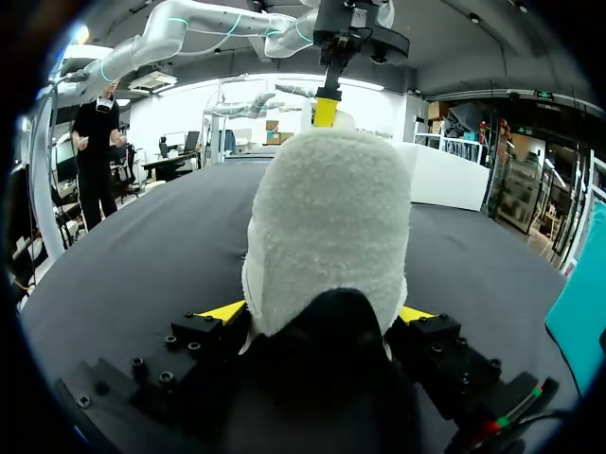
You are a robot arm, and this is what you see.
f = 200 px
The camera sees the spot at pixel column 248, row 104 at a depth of 144.2 cm.
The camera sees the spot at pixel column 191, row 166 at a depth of 410.7 cm.
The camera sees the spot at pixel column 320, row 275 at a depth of 6.7 cm.
